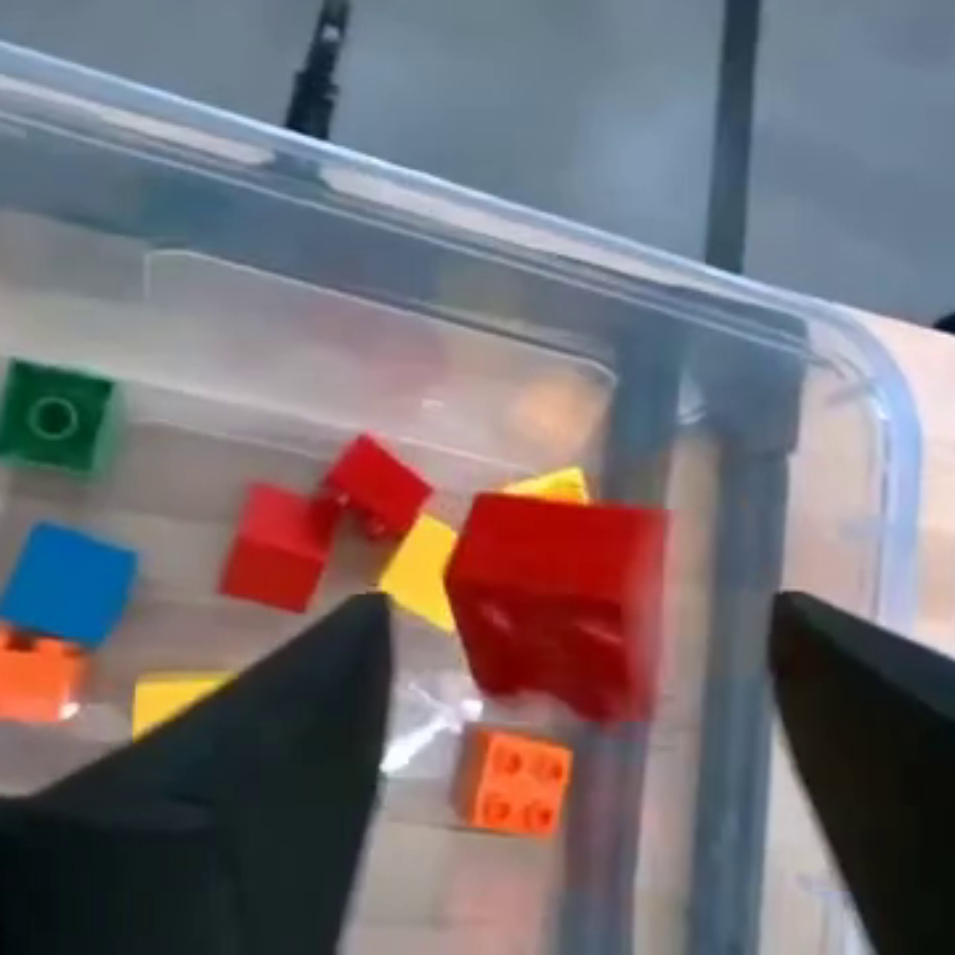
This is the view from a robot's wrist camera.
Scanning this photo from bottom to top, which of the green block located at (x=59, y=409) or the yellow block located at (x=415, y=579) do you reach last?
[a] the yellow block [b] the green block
b

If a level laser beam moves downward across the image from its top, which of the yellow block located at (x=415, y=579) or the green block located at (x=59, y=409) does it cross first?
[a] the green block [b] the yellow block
a

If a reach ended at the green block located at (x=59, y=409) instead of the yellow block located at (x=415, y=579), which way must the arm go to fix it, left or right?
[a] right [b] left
a

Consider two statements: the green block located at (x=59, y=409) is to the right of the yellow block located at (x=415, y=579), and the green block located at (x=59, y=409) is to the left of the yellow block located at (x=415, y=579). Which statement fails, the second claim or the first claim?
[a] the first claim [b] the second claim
a

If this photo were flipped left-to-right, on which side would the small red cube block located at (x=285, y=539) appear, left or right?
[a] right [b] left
a

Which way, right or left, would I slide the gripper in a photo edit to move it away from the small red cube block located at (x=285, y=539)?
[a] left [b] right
b

